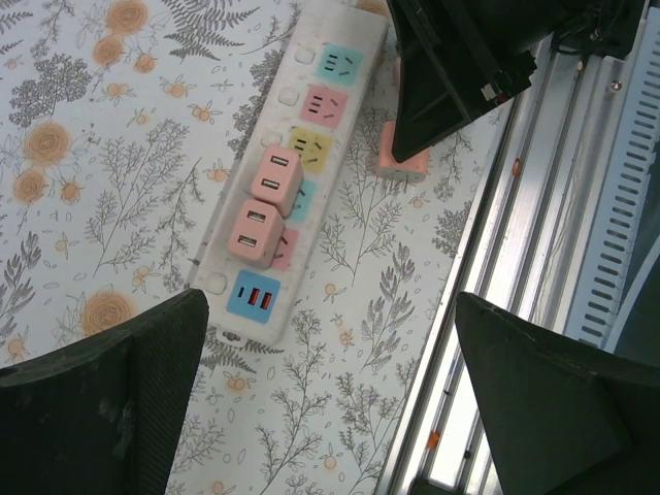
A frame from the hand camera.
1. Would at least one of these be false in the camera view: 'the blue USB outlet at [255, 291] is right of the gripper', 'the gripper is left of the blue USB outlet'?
yes
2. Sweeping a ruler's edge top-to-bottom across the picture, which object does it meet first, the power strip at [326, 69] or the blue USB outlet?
the power strip
